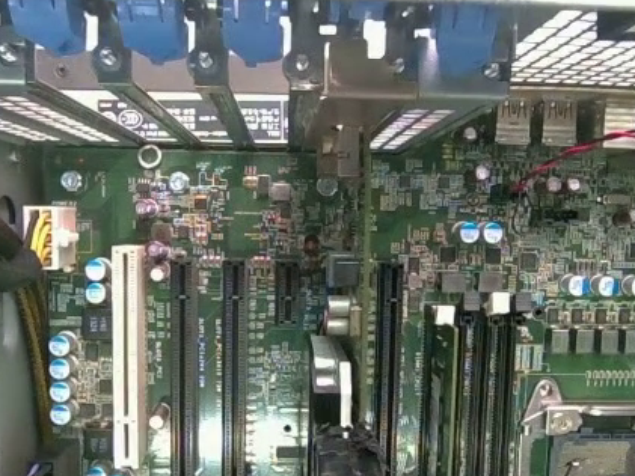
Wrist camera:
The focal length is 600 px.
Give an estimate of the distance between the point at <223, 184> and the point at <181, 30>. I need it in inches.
4.7 inches
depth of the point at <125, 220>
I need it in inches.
9.2 inches
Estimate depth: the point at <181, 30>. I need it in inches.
4.6 inches
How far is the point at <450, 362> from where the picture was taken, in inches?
8.4 inches
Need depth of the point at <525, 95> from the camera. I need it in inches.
8.4 inches
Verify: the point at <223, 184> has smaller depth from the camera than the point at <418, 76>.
no
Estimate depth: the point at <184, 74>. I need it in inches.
5.2 inches
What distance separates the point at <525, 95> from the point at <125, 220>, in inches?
6.2 inches
